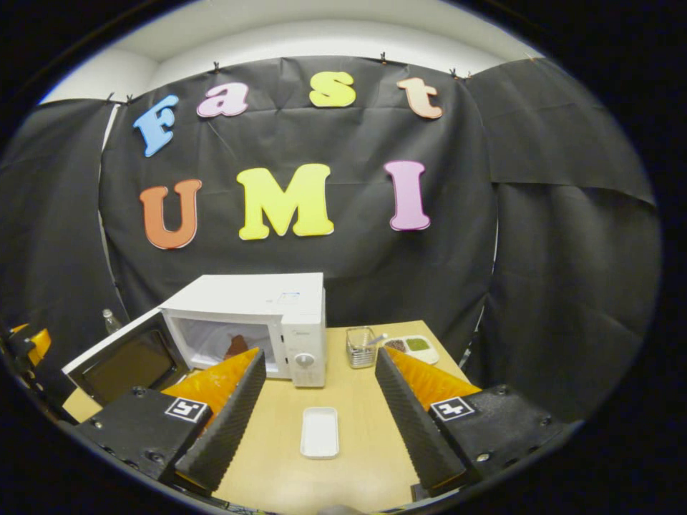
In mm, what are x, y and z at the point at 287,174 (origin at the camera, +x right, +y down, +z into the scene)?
(-208, -367, 815)

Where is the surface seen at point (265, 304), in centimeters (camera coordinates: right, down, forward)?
(-17.2, 11.9, 48.3)

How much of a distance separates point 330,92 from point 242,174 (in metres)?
0.563

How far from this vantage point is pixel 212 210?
0.760 m

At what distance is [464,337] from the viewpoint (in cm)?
101.2

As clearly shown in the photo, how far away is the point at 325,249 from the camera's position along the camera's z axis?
2.869ft

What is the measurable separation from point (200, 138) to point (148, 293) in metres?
0.830

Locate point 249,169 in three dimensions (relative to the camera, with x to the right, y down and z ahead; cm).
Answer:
(-35.5, -39.6, 78.1)

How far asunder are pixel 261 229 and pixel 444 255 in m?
0.750

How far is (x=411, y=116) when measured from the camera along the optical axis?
79.1 cm

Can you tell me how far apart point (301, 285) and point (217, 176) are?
0.599 meters

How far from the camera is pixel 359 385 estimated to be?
19.60 inches

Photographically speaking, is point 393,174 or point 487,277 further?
point 487,277

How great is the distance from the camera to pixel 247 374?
101 millimetres

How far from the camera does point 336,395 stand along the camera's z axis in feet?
1.515

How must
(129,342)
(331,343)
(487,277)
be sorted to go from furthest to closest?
(487,277) > (331,343) > (129,342)

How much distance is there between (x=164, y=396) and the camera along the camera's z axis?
2.18 inches

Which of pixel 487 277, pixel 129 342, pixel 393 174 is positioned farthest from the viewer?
pixel 487 277

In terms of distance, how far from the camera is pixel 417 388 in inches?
3.59

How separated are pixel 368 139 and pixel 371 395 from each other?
3.198ft

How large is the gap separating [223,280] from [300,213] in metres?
0.403

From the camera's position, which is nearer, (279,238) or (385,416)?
(385,416)

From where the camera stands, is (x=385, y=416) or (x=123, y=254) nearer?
(x=385, y=416)
